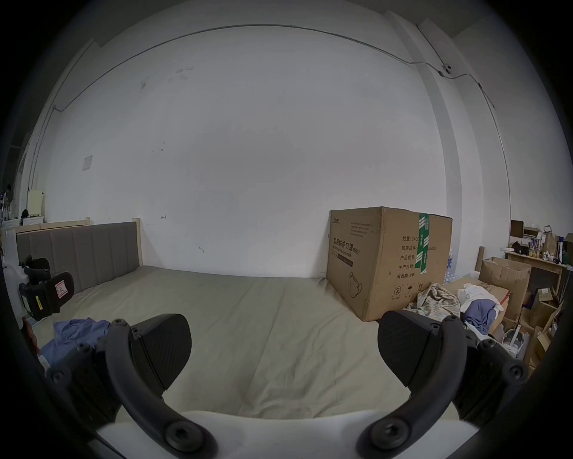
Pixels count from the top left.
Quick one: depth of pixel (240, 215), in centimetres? 112.6cm
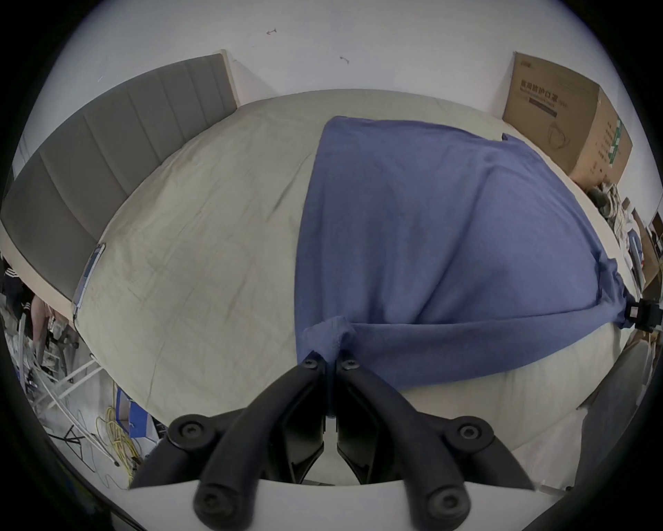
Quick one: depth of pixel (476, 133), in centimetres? 33.9cm
